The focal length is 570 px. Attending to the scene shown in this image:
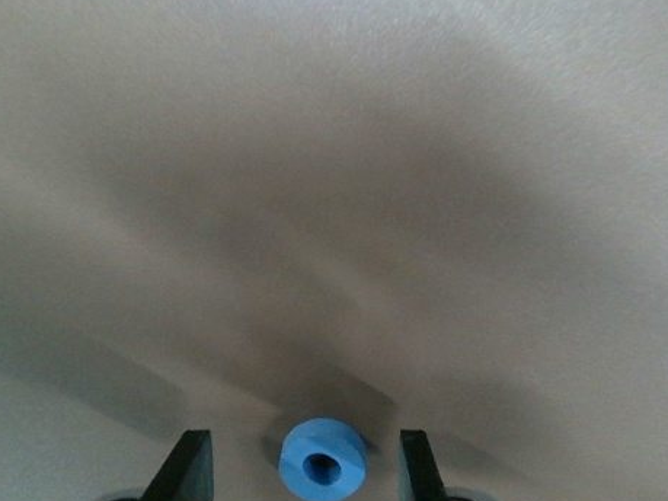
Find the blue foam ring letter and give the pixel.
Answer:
(322, 460)

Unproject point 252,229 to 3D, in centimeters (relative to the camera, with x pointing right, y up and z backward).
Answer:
(-2.1, 0.5, -14.4)

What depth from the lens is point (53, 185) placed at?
144 millimetres

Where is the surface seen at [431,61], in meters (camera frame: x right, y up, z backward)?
(0.022, 0.043, -0.127)

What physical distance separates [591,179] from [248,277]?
8.9 cm

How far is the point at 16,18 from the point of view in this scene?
130 millimetres

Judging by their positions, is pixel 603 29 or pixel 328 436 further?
pixel 328 436

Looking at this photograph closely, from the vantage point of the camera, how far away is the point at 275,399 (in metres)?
0.16

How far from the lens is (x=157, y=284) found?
0.15m

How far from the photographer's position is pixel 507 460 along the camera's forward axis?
0.535ft

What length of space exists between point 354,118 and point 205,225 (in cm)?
4.6

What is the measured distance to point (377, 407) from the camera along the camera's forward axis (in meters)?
0.16

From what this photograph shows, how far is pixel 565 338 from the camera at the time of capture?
0.486 ft

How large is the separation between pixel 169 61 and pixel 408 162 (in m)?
0.06

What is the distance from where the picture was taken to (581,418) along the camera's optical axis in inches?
6.16

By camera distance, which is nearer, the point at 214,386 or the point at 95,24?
the point at 95,24

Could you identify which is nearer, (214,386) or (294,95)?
(294,95)

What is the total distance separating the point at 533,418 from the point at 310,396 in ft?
0.21
